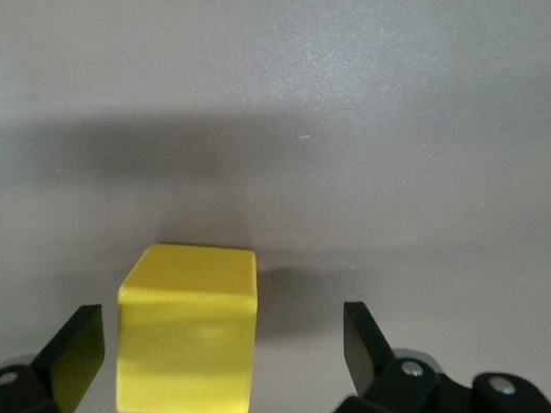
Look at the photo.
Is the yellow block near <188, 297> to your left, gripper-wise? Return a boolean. true
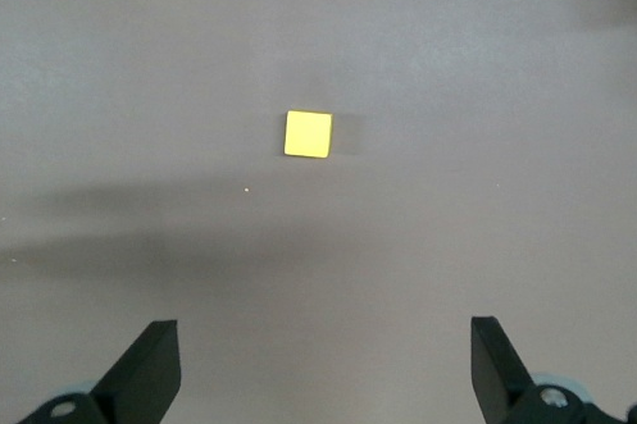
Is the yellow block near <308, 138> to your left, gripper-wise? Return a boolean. true
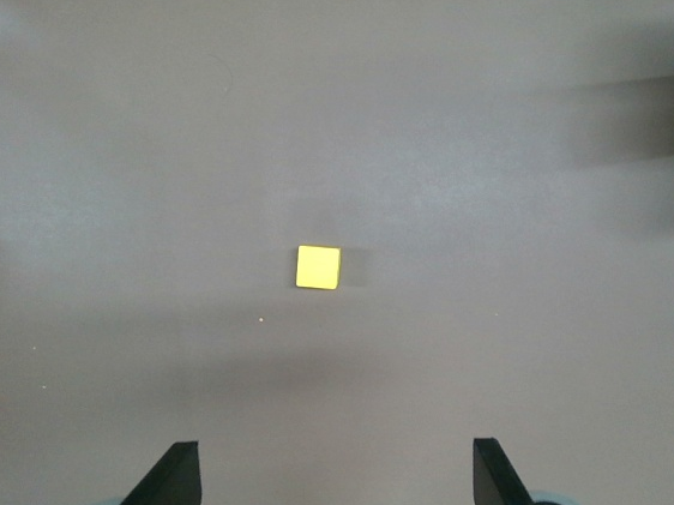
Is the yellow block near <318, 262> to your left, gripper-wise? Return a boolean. true
